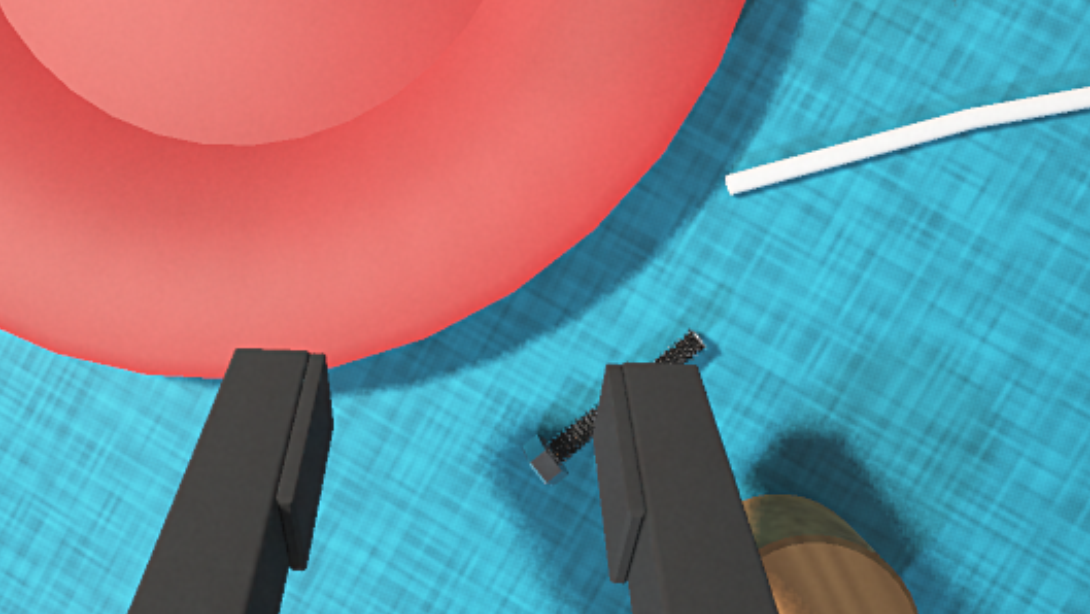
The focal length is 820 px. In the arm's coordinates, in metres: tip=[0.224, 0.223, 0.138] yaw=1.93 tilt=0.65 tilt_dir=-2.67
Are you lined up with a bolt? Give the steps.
Bolt: at (580, 431)
Going straight down, the gripper lands at: (486, 340)
Offset right in the picture ≈ 0.017 m
Offset up in the picture ≈ -0.014 m
Picture right, in the arm's axes = (cos(yaw), sin(yaw)) = (cos(1.93), sin(1.93)) = (-0.352, 0.936)
Picture up, in the arm's axes = (-sin(yaw), cos(yaw)) = (-0.936, -0.352)
Move = offset right × picture right + offset up × picture up = 0.017 × (-0.352, 0.936) + (-0.014) × (-0.936, -0.352) = (0.007, 0.021) m
Target = tip + move = (0.224, 0.223) + (0.007, 0.021) = (0.231, 0.244) m
Distance to move = √(0.007² + 0.021²) = 0.022 m
Lined up (within 0.02 m)? 0.022 ≥ 0.02, so no
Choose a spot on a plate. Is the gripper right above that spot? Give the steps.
Plate: at (264, 13)
Going straight down, the gripper lands at: (486, 340)
Offset right in the picture ≈ -0.043 m
Offset up in the picture ≈ 0.059 m
Picture right, in the arm's axes = (cos(yaw), sin(yaw)) = (cos(1.93), sin(1.93)) = (-0.352, 0.936)
Picture up, in the arm's axes = (-sin(yaw), cos(yaw)) = (-0.936, -0.352)
Move = offset right × picture right + offset up × picture up = -0.043 × (-0.352, 0.936) + 0.059 × (-0.936, -0.352) = (-0.040, -0.061) m
Target = tip + move = (0.224, 0.223) + (-0.040, -0.061) = (0.184, 0.162) m
Distance to move = √((-0.040)² + (-0.061)²) = 0.073 m
Lined up (within 0.02 m)? 0.073 ≥ 0.02, so no
